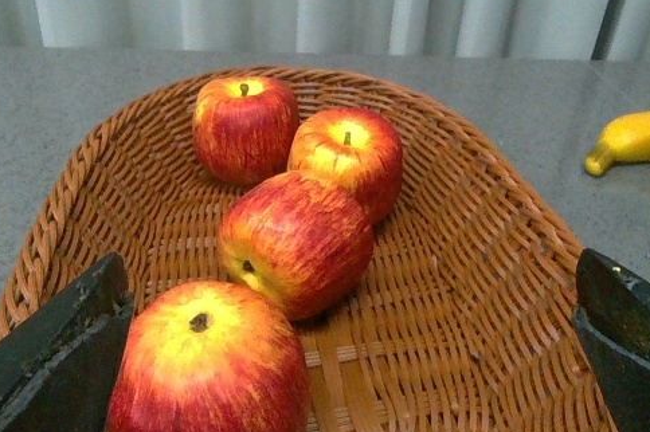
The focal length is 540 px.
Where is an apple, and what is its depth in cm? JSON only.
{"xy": [296, 239], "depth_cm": 23.3}
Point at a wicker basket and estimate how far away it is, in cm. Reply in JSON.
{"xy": [450, 356], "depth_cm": 24.8}
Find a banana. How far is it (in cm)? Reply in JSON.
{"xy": [645, 137], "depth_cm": 41.1}
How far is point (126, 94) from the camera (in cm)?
51.9
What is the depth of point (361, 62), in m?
0.619
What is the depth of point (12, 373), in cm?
6.7
